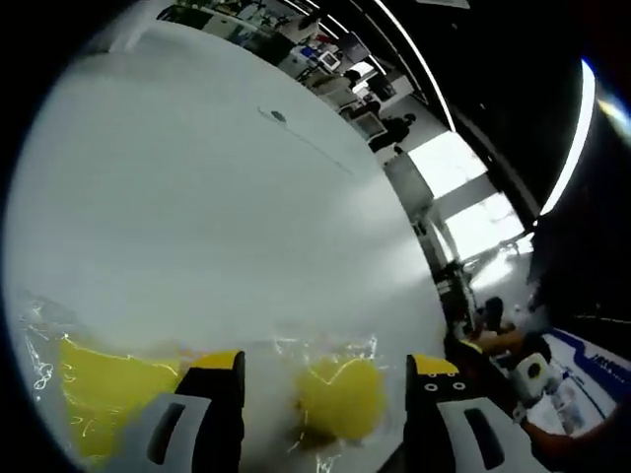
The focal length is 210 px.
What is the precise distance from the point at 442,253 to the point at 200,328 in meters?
2.136

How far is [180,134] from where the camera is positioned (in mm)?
153

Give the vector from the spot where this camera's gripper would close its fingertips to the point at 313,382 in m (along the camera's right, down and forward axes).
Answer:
(-0.007, 0.043, 0.012)

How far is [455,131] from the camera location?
12.645ft

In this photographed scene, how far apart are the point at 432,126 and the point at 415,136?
0.592m

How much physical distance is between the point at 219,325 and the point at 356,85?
2.996m

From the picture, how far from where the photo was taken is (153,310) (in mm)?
93

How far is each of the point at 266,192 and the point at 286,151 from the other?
4.82 inches

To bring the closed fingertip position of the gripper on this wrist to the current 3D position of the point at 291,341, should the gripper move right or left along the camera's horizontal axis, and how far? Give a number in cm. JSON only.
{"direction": "left", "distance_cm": 2.7}

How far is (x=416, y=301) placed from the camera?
473mm

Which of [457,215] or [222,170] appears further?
[457,215]

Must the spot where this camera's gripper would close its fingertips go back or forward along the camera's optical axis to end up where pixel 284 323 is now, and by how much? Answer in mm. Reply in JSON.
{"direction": "forward", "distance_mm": 46}

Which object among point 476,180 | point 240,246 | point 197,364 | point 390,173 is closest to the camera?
point 197,364

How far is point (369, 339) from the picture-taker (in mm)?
253

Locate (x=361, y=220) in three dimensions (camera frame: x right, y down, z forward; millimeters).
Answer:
(69, -73, 406)

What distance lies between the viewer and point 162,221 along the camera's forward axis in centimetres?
11.9

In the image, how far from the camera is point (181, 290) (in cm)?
11.5

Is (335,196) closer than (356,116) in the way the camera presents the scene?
Yes

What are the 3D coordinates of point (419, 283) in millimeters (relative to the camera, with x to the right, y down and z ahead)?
(266, 75, 553)

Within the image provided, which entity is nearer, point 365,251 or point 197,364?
point 197,364

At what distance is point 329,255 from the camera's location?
0.873 ft

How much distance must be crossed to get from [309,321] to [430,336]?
1.355 feet

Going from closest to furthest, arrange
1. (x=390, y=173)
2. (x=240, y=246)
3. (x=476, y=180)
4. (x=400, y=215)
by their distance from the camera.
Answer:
(x=240, y=246)
(x=400, y=215)
(x=390, y=173)
(x=476, y=180)

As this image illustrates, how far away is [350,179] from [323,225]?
0.777ft

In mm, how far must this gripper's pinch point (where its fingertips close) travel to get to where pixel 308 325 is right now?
68

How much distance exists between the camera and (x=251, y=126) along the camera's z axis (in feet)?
0.844

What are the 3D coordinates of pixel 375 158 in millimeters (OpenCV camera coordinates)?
(249, -505, 962)
